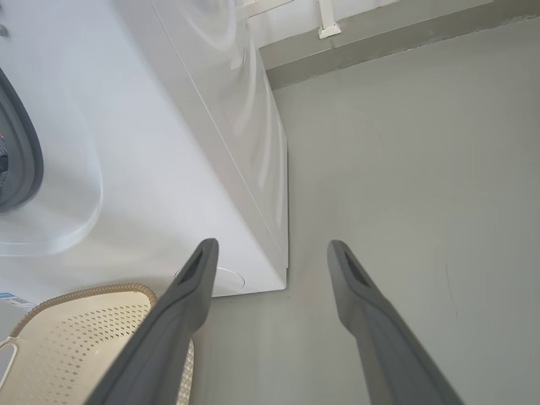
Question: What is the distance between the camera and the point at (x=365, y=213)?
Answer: 44.5 cm.

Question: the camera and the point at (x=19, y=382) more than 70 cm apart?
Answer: No.

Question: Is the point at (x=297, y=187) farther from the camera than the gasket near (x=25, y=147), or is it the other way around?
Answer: The point at (x=297, y=187).

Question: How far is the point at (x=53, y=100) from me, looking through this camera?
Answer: 19.6 cm.

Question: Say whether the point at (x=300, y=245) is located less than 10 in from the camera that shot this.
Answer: No.

